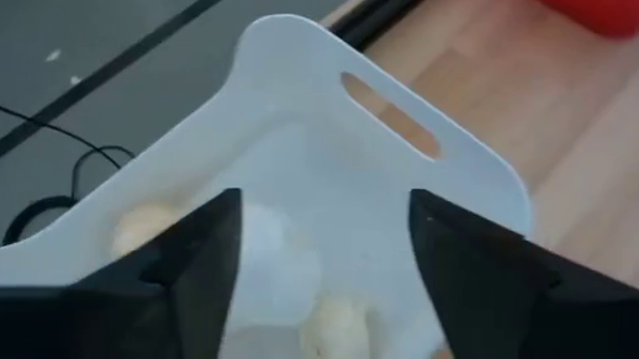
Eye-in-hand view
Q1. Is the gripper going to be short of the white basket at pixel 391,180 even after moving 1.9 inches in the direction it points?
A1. yep

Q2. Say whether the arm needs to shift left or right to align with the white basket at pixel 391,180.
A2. Right.

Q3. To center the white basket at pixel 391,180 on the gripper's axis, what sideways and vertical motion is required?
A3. 1.6 inches to the right / 1.4 inches down.

